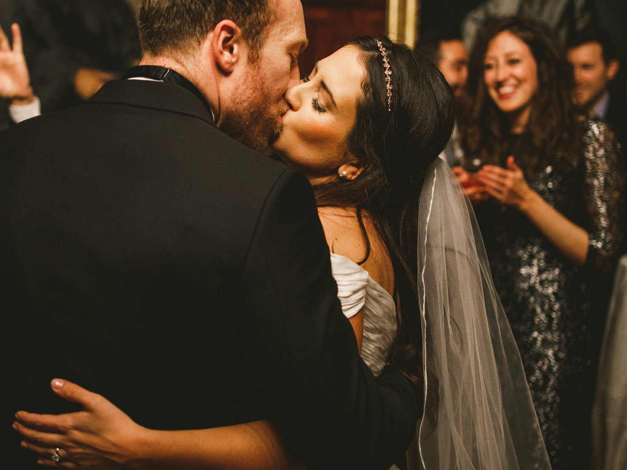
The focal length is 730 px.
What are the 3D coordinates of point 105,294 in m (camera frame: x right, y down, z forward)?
(-0.30, 0.09, 1.03)

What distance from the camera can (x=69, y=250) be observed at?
1025 mm

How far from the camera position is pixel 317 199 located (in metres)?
1.60

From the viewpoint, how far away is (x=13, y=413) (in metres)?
1.17

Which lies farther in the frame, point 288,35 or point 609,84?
point 609,84

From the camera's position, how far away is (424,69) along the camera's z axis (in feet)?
5.38

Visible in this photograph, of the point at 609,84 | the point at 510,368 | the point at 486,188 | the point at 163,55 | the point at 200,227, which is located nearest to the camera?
the point at 200,227

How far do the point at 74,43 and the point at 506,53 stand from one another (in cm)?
191

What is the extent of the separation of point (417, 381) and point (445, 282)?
229 millimetres

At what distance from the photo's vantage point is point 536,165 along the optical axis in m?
2.88

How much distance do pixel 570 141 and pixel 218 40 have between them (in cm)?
200

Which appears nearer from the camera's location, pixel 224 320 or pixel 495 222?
pixel 224 320

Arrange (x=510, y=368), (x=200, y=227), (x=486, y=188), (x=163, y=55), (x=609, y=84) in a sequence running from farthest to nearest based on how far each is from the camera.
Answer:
(x=609, y=84)
(x=486, y=188)
(x=510, y=368)
(x=163, y=55)
(x=200, y=227)

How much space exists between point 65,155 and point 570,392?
2326 mm

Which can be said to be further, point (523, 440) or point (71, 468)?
point (523, 440)

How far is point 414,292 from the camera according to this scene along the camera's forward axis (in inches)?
66.1

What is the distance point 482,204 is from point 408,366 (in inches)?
56.7

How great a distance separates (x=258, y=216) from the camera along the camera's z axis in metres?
1.00

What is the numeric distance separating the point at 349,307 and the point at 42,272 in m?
0.55

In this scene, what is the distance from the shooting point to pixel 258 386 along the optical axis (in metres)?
1.06

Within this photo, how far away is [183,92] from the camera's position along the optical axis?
1148 millimetres

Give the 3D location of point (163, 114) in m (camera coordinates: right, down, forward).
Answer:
(-0.23, -0.19, 1.11)

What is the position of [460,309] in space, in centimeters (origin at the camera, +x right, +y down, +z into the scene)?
(33, 17, 170)
